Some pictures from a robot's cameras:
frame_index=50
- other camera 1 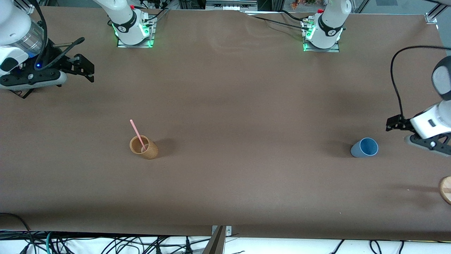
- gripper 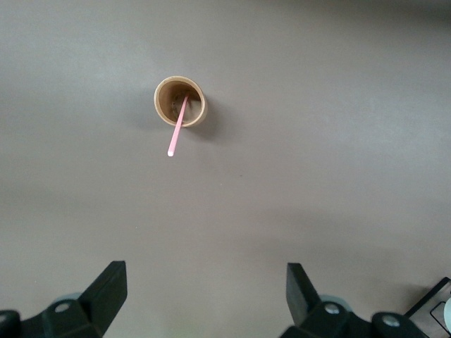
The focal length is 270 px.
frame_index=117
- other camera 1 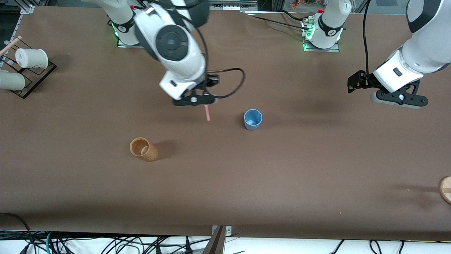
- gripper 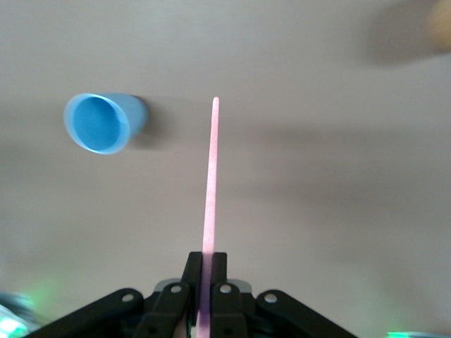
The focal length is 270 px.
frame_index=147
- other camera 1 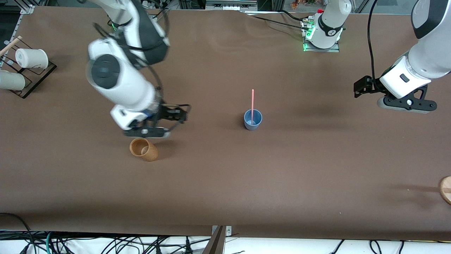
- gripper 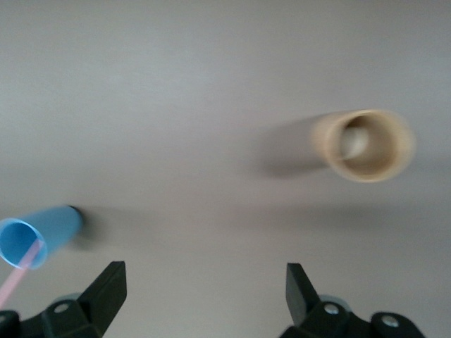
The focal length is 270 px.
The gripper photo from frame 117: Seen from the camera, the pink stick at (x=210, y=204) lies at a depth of eighteen centimetres.
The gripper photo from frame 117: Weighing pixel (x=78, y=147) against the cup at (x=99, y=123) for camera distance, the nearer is the cup at (x=99, y=123).
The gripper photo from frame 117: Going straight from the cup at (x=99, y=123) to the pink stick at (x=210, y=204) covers thirty-one centimetres.
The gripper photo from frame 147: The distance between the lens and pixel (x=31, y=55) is forty-five centimetres.
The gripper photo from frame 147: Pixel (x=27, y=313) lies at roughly fifty-six centimetres from the camera.
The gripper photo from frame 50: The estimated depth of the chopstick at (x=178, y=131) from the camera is forty-two centimetres.
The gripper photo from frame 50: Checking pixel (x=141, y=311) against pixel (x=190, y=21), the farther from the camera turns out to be pixel (x=141, y=311).
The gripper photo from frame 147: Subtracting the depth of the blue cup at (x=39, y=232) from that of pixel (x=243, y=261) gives eight centimetres.
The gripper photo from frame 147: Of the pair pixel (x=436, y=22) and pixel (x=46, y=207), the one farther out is pixel (x=46, y=207).
